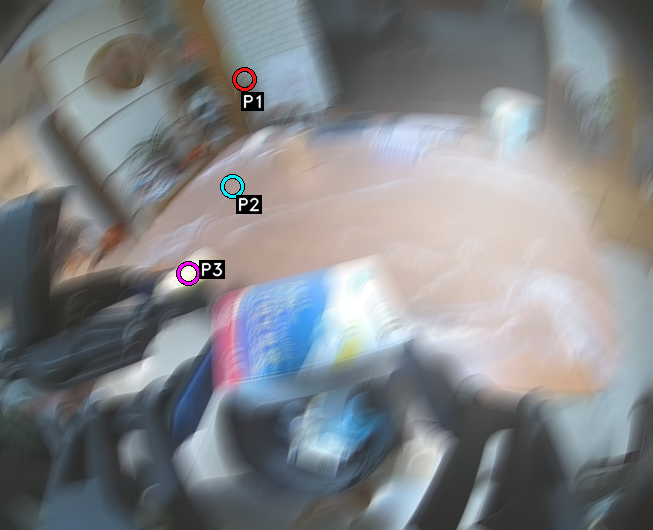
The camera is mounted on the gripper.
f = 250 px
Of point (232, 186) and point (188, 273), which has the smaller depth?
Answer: It's point (188, 273).
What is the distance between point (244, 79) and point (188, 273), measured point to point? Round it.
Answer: Close to 79 inches.
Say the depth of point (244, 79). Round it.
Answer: The camera is 57 inches from point (244, 79).
